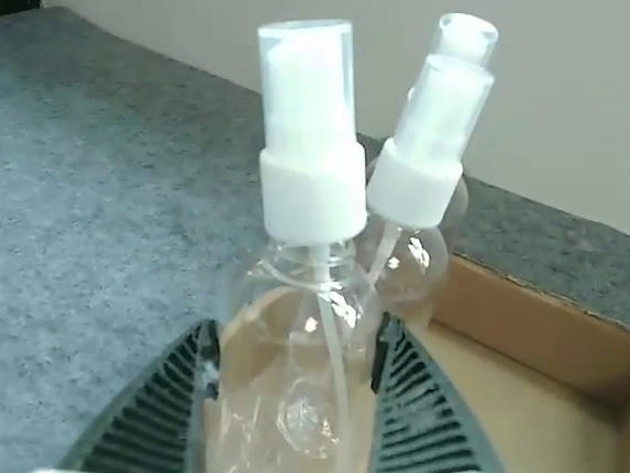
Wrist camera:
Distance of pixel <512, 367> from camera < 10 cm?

no

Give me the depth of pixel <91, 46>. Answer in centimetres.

49.3 cm

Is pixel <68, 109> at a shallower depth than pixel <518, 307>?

no

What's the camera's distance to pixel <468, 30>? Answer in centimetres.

14.2 cm

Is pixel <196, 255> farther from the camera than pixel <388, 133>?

no

